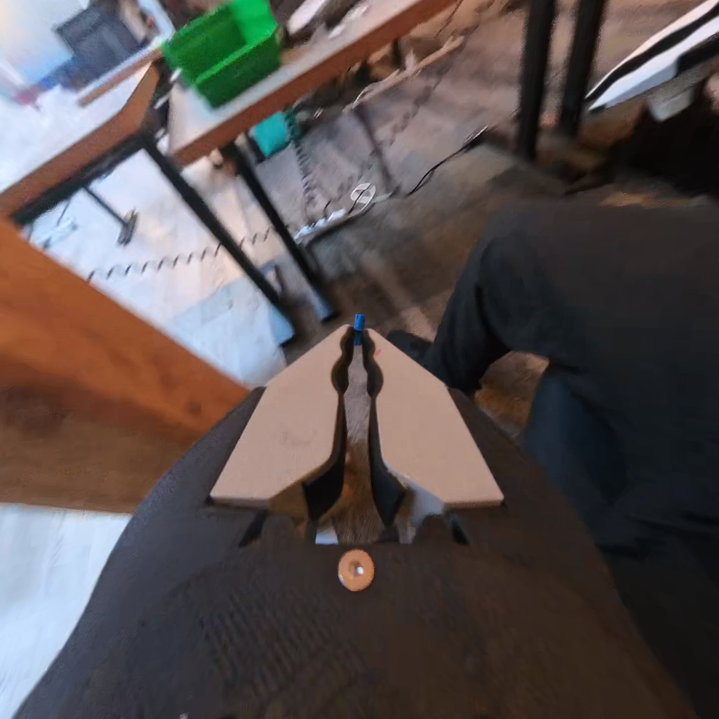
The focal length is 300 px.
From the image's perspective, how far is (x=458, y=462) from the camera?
0.072m

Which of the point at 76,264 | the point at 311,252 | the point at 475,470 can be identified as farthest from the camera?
the point at 76,264

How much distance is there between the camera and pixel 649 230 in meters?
0.275

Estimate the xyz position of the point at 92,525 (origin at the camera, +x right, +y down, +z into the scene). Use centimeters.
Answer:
(-93.5, 58.2, 105.7)

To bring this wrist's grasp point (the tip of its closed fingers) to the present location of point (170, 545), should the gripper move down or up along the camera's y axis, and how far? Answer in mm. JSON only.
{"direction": "down", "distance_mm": 50}

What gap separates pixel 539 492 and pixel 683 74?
445 mm

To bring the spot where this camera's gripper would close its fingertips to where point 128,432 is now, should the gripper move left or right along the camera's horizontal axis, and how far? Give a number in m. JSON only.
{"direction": "left", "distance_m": 0.235}

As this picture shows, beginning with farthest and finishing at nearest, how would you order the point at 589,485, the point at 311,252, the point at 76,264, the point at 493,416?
the point at 76,264, the point at 311,252, the point at 493,416, the point at 589,485

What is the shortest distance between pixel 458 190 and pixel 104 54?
268.2 cm

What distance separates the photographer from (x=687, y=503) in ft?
0.745

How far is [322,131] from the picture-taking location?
2.160 m

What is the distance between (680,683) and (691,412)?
17.6cm

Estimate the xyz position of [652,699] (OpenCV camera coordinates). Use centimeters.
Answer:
(3.9, 4.5, 4.0)

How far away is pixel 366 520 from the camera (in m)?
0.764

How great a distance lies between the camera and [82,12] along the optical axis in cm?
197.9

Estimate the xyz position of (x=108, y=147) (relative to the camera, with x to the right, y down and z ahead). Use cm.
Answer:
(-45.9, -38.6, 55.0)

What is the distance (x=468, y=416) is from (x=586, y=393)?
286mm

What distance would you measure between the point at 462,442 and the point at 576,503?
0.964 feet

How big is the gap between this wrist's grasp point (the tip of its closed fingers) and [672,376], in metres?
0.265

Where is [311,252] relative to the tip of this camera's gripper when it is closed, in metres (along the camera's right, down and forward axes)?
(-0.233, -0.501, 1.298)

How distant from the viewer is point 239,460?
0.238ft

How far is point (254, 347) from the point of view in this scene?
1.240 metres

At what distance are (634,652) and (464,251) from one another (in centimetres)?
122.4

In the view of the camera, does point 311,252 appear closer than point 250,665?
No

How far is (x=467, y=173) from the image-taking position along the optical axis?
1354 mm

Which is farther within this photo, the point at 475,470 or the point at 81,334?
the point at 81,334

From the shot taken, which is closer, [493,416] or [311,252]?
[493,416]
